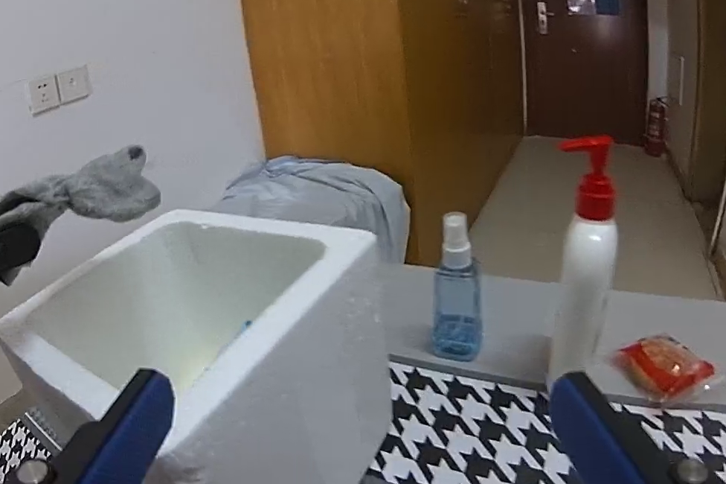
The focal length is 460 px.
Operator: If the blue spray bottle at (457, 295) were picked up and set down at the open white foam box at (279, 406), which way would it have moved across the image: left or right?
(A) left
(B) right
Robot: A
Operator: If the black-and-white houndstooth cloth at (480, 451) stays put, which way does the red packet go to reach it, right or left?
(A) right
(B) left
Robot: B
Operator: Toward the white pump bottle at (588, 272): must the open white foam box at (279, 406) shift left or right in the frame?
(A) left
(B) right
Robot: B
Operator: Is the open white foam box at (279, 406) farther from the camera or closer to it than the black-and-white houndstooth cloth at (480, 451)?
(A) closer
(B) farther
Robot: A
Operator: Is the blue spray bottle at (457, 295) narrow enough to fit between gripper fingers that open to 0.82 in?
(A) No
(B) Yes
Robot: A
